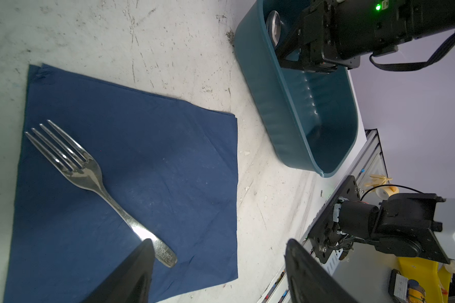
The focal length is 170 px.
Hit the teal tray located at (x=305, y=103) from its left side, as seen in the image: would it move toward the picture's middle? No.
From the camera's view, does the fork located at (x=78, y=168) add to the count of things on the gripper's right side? No.
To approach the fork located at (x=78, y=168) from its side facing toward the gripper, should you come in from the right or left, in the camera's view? Right.
